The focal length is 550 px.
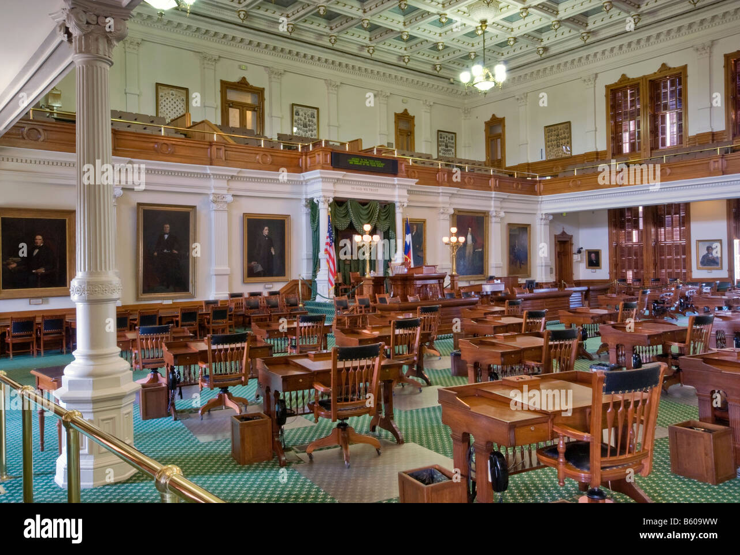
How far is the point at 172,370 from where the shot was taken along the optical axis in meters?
6.69

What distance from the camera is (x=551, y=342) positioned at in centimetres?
621

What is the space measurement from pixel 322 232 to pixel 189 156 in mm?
4394

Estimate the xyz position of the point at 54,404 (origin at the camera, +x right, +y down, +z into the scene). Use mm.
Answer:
(-1884, 757, 3283)

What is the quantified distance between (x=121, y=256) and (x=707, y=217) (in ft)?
67.0

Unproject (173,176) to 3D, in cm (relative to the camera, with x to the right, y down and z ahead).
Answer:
(-537, -276, 1506)

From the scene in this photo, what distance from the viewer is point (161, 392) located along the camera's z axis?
22.6 feet

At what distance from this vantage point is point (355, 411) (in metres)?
5.12

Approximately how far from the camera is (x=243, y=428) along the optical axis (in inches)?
199

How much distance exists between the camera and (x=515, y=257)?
23384mm

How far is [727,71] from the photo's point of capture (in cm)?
2020

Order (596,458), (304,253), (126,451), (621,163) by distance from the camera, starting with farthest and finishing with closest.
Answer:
(621,163) > (304,253) > (596,458) > (126,451)

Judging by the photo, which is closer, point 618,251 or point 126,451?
point 126,451

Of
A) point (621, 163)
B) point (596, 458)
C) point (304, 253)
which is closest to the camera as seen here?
point (596, 458)

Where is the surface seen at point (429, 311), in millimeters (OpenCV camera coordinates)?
(994, 567, 9226)

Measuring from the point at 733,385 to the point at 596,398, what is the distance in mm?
2166

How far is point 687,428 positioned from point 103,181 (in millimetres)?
5528

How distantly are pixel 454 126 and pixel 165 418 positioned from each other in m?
24.2

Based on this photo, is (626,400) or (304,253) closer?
(626,400)

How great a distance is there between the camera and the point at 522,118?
26.5m

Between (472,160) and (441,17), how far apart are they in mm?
8240

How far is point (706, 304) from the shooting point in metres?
12.3

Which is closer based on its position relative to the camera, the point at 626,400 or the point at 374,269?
the point at 626,400
